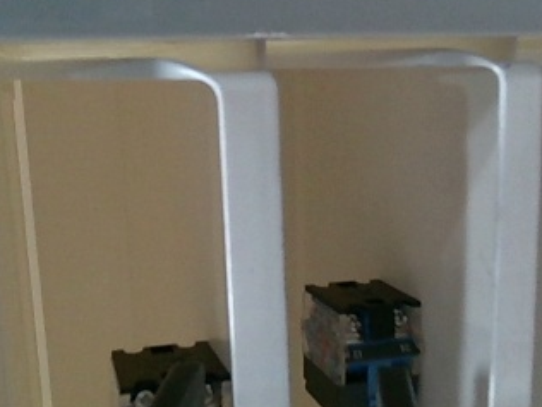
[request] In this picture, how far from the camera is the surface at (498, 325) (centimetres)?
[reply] 16.0 cm.
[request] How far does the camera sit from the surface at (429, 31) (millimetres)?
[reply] Approximately 131 mm.
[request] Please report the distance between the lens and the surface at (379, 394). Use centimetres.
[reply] It's 14.4 cm away.
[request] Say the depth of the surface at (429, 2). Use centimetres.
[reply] About 13.0 cm.
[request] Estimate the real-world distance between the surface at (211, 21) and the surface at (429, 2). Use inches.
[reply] They're about 1.8 in apart.
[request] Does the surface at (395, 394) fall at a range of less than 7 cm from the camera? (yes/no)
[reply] no
